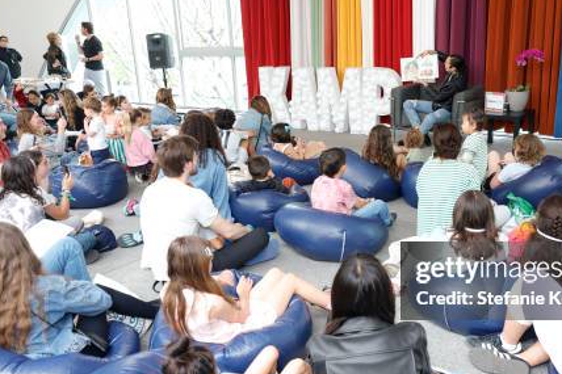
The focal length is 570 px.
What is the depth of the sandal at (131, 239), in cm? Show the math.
Endpoints: (117, 242), (142, 238)
Real span ≈ 18.4 cm
Span in pixels = √((142 − 117)² + (242 − 238)²) = 25 px
Distance from the camera = focal length × real span ÷ span in pixels = 570 × 18.4 ÷ 25 = 419.5 cm
